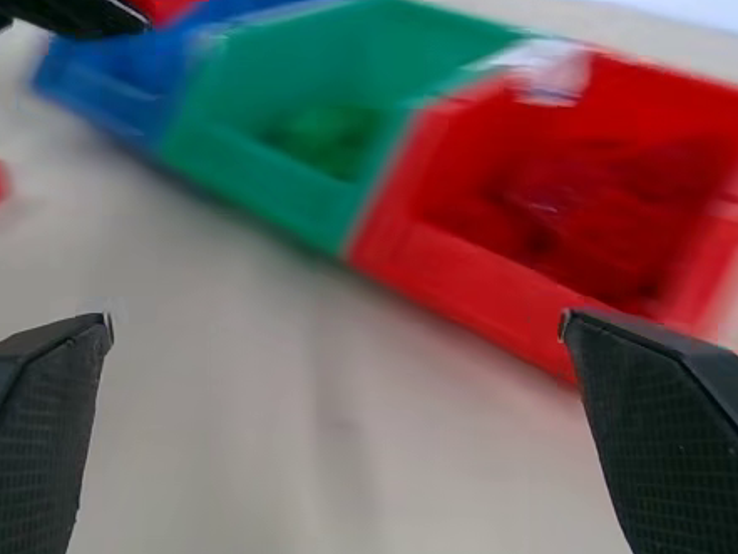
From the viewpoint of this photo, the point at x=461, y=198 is 28.8 cm away.
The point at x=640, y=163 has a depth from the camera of 30.1 cm.
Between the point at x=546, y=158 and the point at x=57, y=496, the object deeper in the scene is the point at x=546, y=158.
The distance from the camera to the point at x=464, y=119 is 26.9 cm.
